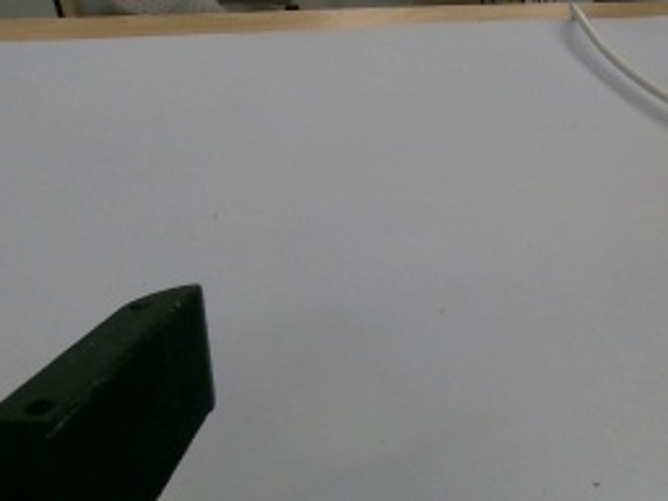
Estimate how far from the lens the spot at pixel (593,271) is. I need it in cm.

The spot at pixel (593,271) sits about 25.5 cm away.

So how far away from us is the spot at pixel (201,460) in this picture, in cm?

The depth is 18.6 cm.

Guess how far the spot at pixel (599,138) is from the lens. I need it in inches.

I'd say 13.8 in.

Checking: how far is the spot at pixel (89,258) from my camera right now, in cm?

Maybe 25.7 cm.

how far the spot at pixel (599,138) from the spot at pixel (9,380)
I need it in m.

Estimated: 0.338 m.

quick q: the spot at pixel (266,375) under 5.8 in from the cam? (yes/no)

No

